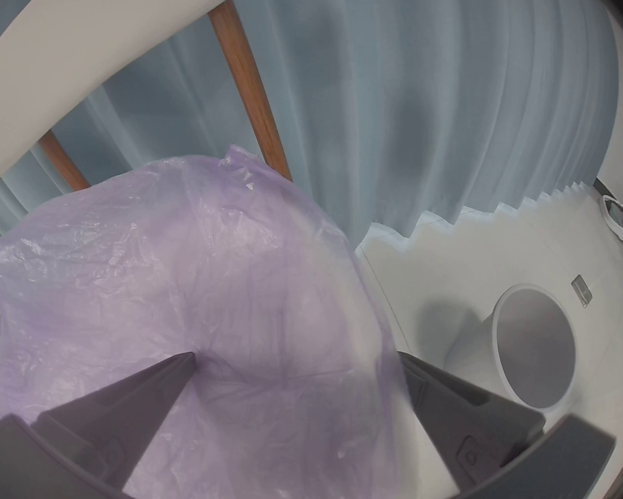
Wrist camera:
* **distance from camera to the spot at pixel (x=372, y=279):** 601mm.
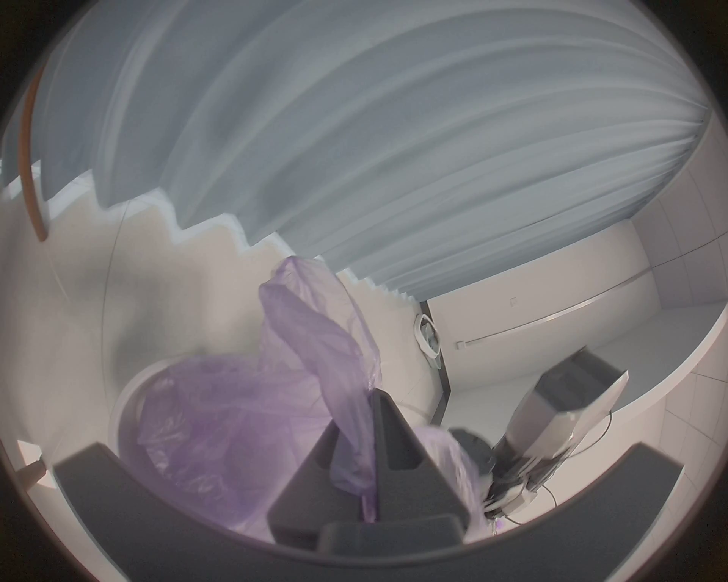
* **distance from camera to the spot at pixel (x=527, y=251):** 1272mm.
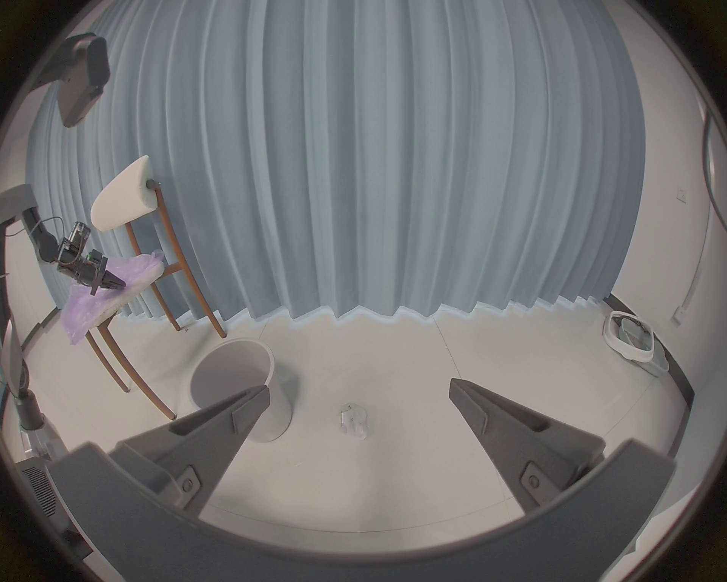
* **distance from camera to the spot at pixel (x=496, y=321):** 796mm.
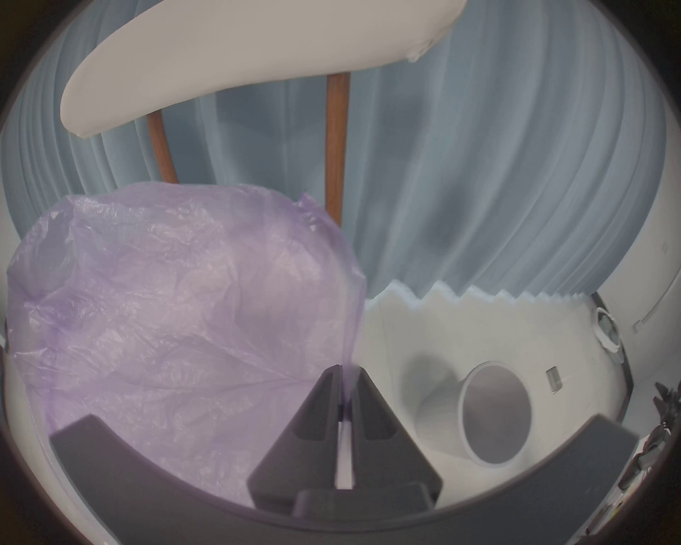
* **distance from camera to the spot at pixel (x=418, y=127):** 268mm.
